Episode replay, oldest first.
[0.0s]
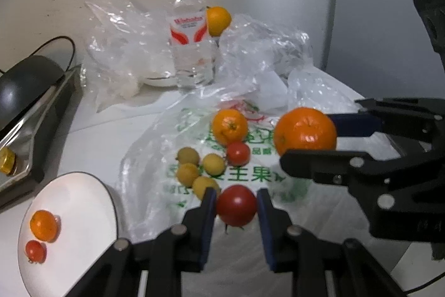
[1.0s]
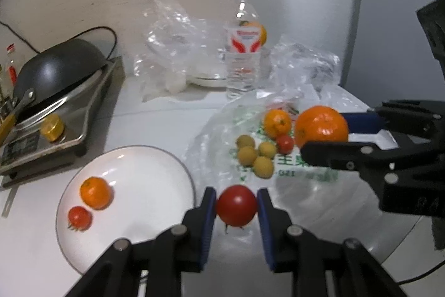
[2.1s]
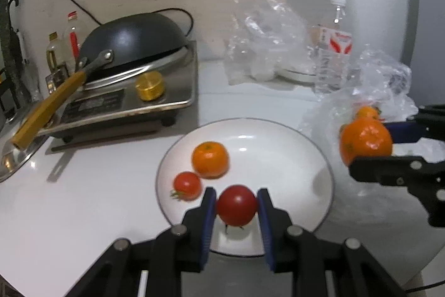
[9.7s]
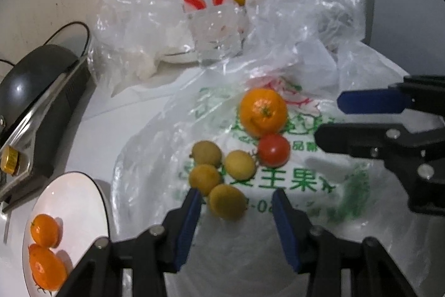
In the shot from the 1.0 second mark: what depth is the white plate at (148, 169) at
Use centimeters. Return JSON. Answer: {"answer_cm": 22.6}
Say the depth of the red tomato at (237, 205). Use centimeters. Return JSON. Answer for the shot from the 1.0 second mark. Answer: {"answer_cm": 10.7}
